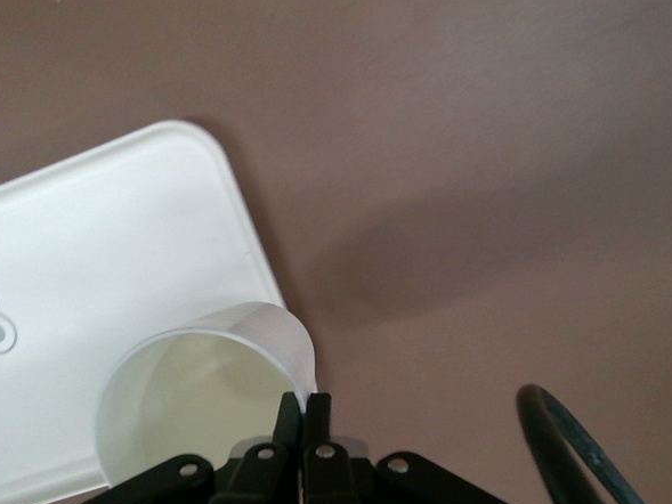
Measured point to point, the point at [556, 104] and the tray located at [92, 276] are 30.8 cm apart.
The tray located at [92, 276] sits 28.7 cm from the camera.
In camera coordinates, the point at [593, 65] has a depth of 25.5 cm.
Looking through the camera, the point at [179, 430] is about 19.9 cm away.
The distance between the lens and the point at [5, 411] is 31.2 cm.
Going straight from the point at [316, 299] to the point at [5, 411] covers 24.0 cm.
